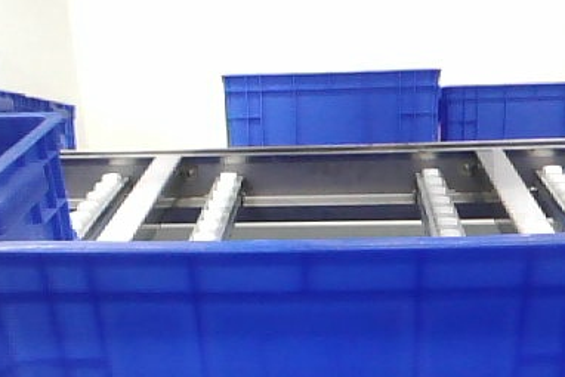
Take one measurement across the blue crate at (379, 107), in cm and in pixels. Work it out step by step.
Real span: about 38.9 cm
Opposite edges: (226, 112), (436, 105)
Span in pixels = sqrt((436 - 226)^2 + (112 - 105)^2) = 210 px
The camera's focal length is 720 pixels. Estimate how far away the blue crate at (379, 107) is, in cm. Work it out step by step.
Distance = focal length * real span / span in pixels = 720 * 38.9 / 210 = 133.4 cm
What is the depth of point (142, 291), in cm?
44.6
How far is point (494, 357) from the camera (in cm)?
45.7
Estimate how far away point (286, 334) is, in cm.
45.6
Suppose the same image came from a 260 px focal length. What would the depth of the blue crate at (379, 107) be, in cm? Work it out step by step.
Distance = focal length * real span / span in pixels = 260 * 38.9 / 210 = 48.2 cm
